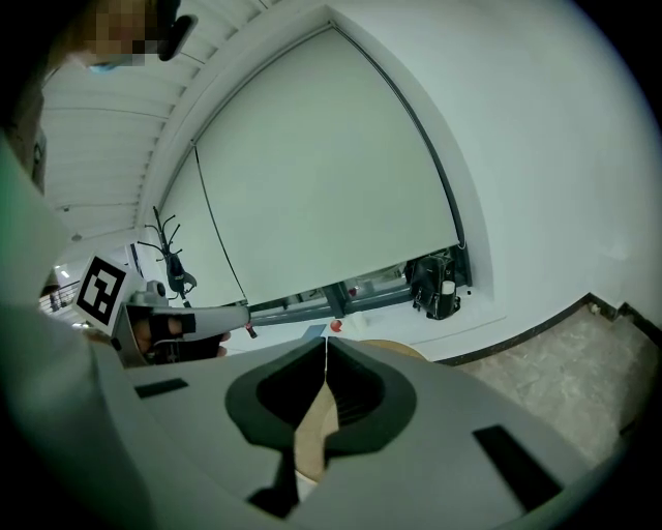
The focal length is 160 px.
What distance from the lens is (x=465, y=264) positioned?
766 millimetres

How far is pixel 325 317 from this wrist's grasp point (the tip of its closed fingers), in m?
1.211

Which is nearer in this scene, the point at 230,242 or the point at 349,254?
the point at 349,254

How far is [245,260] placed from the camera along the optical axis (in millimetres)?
1247

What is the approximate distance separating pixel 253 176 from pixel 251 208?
24.2cm

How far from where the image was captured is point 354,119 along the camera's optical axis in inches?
28.47

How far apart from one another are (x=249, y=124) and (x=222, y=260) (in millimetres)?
1215

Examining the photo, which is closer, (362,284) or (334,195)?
(334,195)

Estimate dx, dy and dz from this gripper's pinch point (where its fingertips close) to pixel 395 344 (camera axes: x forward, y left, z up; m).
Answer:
(0.505, -0.296, -0.304)

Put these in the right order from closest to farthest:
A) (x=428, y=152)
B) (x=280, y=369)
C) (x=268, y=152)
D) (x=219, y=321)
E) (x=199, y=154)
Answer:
1. (x=280, y=369)
2. (x=219, y=321)
3. (x=428, y=152)
4. (x=268, y=152)
5. (x=199, y=154)

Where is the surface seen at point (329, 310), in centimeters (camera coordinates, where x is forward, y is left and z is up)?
(124.9, 0.1, -38.6)

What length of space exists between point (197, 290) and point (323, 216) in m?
2.012

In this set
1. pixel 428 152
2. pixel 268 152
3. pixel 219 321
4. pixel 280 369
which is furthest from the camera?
pixel 268 152

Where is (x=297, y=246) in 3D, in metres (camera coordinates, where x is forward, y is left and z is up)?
(1.057, 0.221, 0.109)

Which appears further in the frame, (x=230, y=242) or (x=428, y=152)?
(x=230, y=242)

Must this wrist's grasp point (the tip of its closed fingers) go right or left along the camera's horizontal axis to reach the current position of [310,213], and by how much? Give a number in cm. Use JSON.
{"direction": "left", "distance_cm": 11.2}

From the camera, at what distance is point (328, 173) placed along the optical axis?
0.862 metres

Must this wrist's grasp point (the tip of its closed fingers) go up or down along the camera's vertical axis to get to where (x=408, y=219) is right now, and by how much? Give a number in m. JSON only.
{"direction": "up", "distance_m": 0.293}

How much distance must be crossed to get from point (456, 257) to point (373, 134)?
36.25 inches

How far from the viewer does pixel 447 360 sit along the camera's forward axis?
0.692 meters

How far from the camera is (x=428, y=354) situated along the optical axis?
0.731 metres

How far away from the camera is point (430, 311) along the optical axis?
0.710 m

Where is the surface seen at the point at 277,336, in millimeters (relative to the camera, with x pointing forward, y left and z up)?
(1216, 437, -626)

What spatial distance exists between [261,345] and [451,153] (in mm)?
1778

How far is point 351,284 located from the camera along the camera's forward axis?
4.797ft

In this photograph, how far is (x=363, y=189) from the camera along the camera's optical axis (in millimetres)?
834

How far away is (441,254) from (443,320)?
35.3 cm
